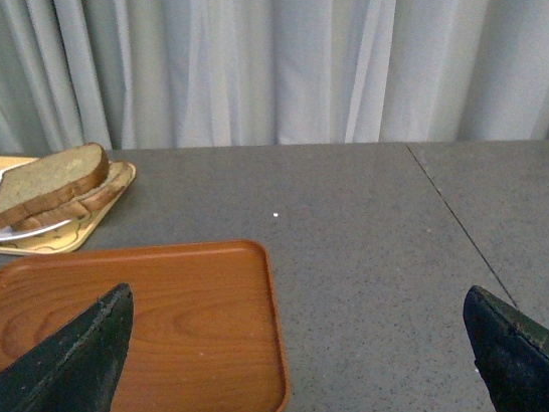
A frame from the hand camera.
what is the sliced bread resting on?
the bread is on a white plate on top of a yellowish tray.
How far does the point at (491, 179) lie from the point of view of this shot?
62.0 centimetres
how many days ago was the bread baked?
i can't tell from a photo when the bread was baked.
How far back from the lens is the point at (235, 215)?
54.2 centimetres
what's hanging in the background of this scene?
pale, light-coloured curtains
